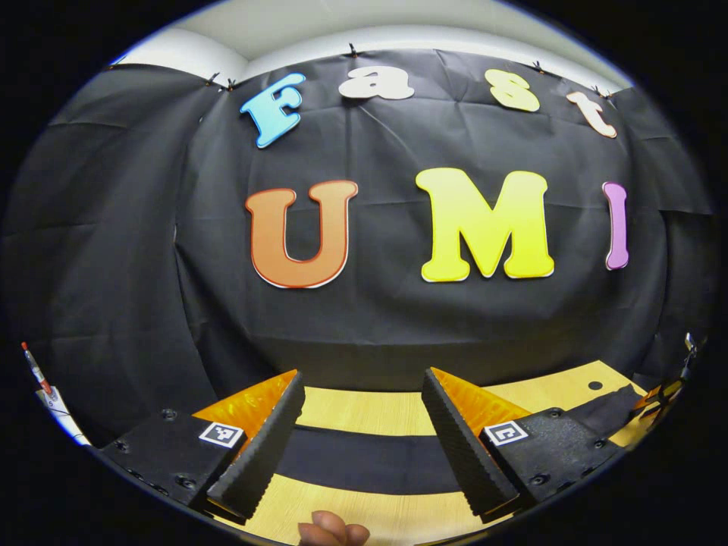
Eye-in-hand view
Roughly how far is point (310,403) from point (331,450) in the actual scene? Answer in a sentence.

Measured in 3D, the distance from point (310,403) to point (331,450) is 20.4 cm.

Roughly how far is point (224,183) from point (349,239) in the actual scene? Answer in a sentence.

Measured in 3D, the distance from point (224,183) to point (349,239) is 49.8 cm.

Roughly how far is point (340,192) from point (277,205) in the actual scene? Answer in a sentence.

Measured in 3D, the distance from point (340,192) to point (277,205) is 18.7 cm.

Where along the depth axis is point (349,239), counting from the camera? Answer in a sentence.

The estimated depth of point (349,239) from the camera is 56.7 cm.

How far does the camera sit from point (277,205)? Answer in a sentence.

The distance between the lens and point (277,205) is 61.9 cm.

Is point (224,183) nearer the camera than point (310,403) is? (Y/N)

N

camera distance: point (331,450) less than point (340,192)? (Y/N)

Y

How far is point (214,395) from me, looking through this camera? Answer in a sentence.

The depth of point (214,395) is 65.0 cm.

